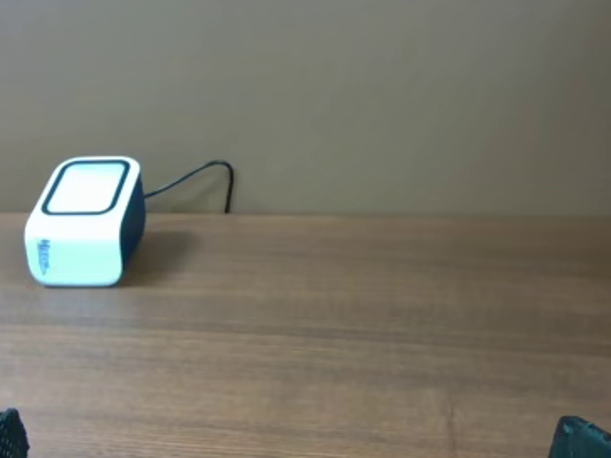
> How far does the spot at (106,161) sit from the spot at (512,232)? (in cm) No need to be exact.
Around 43 cm.
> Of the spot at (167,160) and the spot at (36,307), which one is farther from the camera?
That's the spot at (167,160).
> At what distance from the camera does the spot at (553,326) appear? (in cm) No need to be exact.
I'd say 43 cm.
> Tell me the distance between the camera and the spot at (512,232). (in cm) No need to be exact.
Depth: 58 cm.
